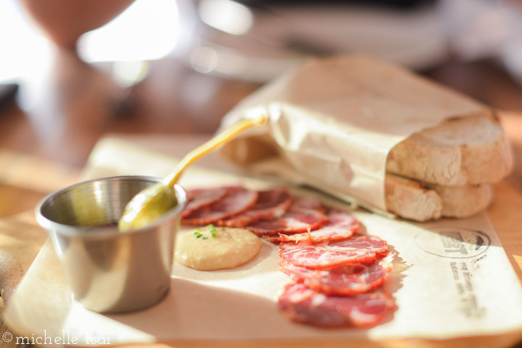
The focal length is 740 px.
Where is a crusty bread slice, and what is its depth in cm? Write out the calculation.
Position in the image: (455, 153)
Endpoints: (386, 162), (509, 147)
Size in pixels = sqrt((509 - 386)**2 + (162 - 147)**2) = 124 px
True size ~ 6.8 cm
Depth = focal length * true size / size in pixels = 740 * 6.8 / 124 = 40.6 cm
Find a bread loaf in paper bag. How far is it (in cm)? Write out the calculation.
Position in the image: (374, 138)
Endpoints: (225, 115), (511, 166)
Size in pixels = sqrt((511 - 225)**2 + (166 - 115)**2) = 291 px
True size ~ 17.0 cm
Depth = focal length * true size / size in pixels = 740 * 17.0 / 291 = 43.2 cm
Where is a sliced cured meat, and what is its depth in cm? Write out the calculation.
Position in the image: (333, 307)
Endpoints: (278, 304), (390, 311)
Size in pixels = sqrt((390 - 278)**2 + (311 - 304)**2) = 112 px
True size ~ 5.0 cm
Depth = focal length * true size / size in pixels = 740 * 5.0 / 112 = 33.0 cm
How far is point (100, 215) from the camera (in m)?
0.37
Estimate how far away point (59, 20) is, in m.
0.37
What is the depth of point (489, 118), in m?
0.44
